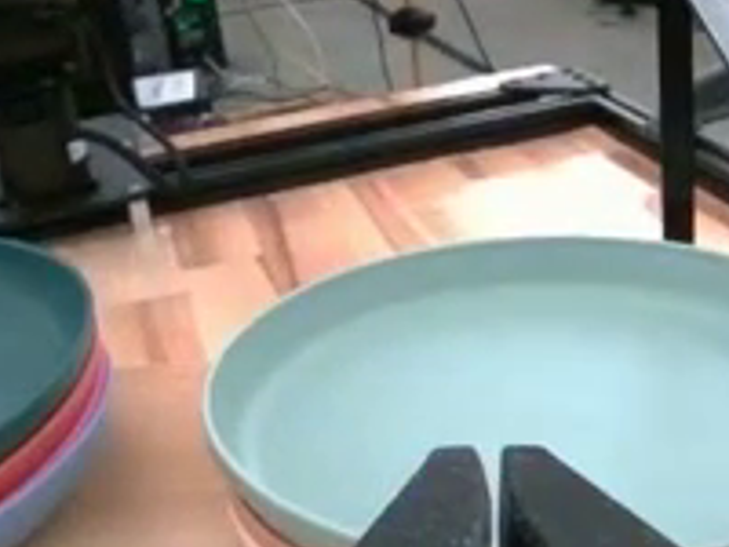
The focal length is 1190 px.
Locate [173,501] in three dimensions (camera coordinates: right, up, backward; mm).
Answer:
(-58, -70, -362)

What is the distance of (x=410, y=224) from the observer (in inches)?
26.83

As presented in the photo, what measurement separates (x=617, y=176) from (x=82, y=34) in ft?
1.08

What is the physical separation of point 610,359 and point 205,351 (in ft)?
0.81

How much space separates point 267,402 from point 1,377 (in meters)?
0.10

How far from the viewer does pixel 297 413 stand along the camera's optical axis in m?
0.35

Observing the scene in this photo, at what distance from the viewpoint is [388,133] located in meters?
0.81

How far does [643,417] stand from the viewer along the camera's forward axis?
33.9 cm

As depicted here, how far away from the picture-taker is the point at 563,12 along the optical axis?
13.865ft

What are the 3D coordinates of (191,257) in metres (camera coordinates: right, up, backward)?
(-0.098, 0.009, -0.677)

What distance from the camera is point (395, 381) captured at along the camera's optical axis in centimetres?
36.9

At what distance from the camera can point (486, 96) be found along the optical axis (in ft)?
2.80

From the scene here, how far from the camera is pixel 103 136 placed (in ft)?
2.51

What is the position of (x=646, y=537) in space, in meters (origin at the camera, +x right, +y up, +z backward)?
(0.020, -0.019, -0.083)

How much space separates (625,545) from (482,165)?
691mm

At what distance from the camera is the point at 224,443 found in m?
0.31
